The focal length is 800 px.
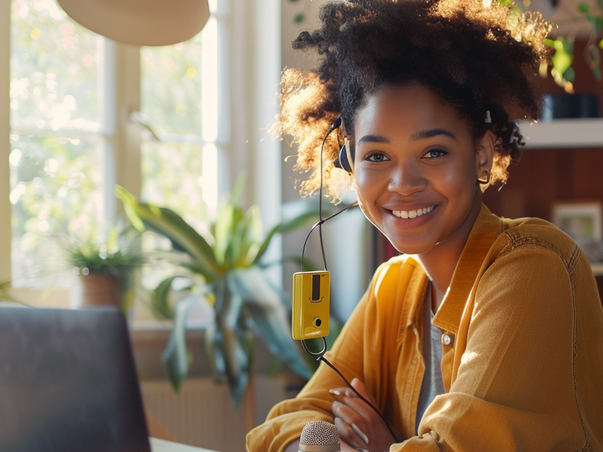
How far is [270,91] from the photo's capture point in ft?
10.8

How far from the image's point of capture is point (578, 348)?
108 cm

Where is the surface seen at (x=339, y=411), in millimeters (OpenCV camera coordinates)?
(59, 289, 1238)

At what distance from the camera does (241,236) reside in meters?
2.92

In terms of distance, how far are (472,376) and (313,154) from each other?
2.39ft

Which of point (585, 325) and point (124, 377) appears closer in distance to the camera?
point (124, 377)

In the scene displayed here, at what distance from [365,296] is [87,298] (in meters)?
1.51

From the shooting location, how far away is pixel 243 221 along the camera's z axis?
117 inches

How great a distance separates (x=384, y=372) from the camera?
1.42m

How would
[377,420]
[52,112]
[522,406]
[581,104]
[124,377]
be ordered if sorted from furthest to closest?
[52,112] > [581,104] > [377,420] > [522,406] > [124,377]

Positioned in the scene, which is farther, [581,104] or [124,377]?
[581,104]

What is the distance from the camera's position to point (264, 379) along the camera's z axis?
3.16 m

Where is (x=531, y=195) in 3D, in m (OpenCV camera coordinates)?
(0.83, -0.11, 2.84)

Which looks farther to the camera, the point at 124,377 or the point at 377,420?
the point at 377,420

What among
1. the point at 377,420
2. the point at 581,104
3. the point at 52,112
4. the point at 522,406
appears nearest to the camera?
the point at 522,406

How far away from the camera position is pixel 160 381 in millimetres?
3062

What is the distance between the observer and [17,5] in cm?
307

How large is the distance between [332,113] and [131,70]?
75.7 inches

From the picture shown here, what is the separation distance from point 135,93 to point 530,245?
7.98ft

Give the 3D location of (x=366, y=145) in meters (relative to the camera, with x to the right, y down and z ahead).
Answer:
(0.10, -0.13, 1.26)

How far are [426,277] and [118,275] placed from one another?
1597mm

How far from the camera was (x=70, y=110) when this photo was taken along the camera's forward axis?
3.18m

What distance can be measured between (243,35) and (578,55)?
138 centimetres
